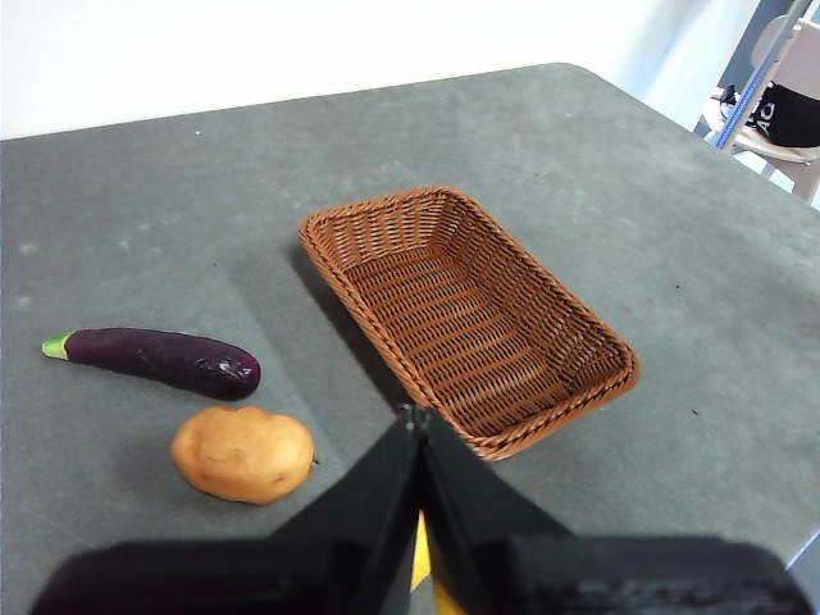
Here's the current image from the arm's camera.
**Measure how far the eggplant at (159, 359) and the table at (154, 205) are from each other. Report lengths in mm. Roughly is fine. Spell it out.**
Two hundred fifty millimetres

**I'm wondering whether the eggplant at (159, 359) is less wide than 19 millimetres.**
No

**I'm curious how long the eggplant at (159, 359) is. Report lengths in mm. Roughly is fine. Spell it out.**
One hundred fifty-two millimetres

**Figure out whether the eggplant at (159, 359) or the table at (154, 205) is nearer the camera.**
The eggplant

